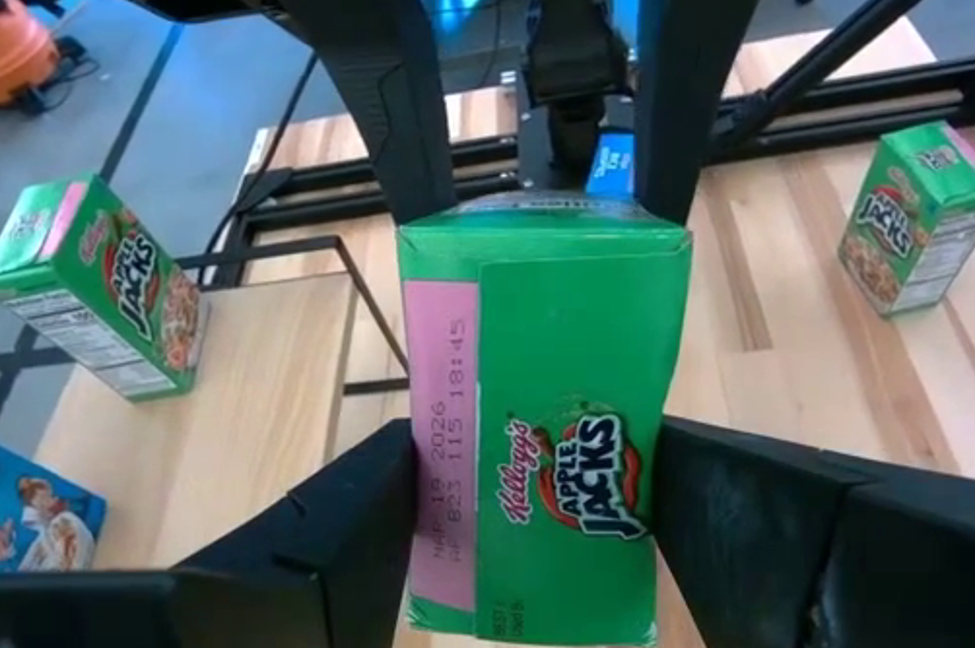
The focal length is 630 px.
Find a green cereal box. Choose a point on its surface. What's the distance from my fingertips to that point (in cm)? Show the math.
Where the fingertips would meet: at (526, 447), depth ~ 11.0 cm
Green cereal box: at (80, 272), depth ~ 31.7 cm
Ahead = object depth - fingertip depth = 31.7 - 11.0 = 20.7 cm
Right of the fingertips ~ -20.7 cm
Down from the fingertips ~ -5.2 cm
Total distance = sqrt(ahead**2 + right**2 + down**2) = sqrt(20.7**2 + (-20.7)**2 + (-5.2)**2) = 29.7 cm
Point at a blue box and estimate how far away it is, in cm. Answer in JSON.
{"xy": [610, 179], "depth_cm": 45.9}
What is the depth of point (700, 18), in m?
0.107
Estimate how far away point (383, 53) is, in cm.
11.5
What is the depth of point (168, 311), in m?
0.383
